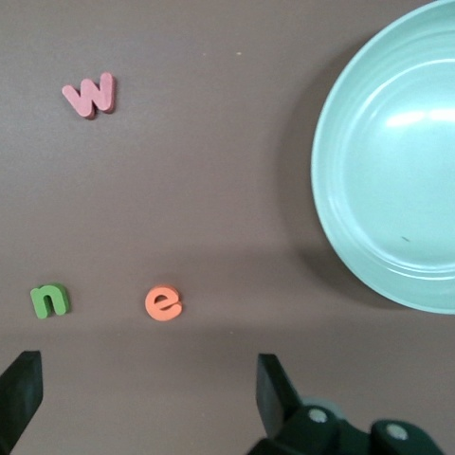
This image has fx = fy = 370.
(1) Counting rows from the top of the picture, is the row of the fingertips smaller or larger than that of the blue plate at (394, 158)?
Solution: Larger.
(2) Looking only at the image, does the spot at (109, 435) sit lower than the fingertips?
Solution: Yes.
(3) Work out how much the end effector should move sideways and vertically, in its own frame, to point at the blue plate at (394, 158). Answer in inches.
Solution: Right 6.3in, up 3.8in.
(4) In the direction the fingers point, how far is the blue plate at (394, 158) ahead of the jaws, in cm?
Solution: Approx. 9.5cm.
